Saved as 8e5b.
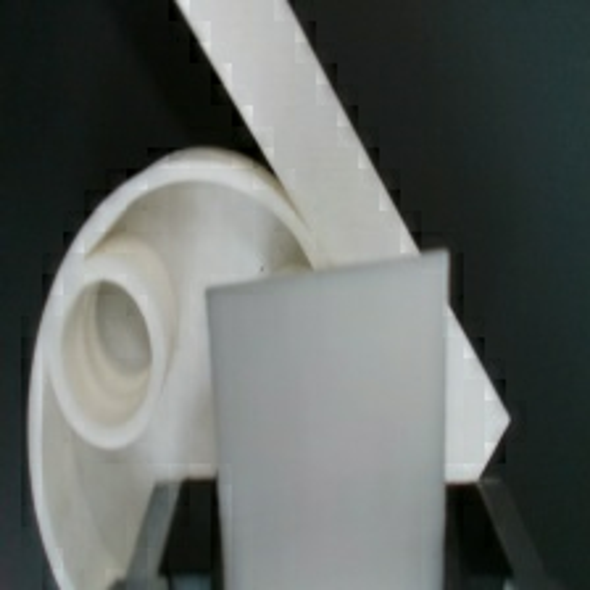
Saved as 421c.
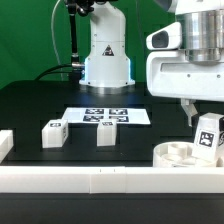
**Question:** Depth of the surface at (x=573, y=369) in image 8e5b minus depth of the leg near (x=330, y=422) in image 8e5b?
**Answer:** 2.5 inches.

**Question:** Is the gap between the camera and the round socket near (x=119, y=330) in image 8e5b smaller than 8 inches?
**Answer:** Yes.

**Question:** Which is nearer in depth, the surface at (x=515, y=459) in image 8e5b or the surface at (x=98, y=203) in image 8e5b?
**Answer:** The surface at (x=98, y=203) in image 8e5b.

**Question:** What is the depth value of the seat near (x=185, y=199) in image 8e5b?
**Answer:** 5.4 inches.

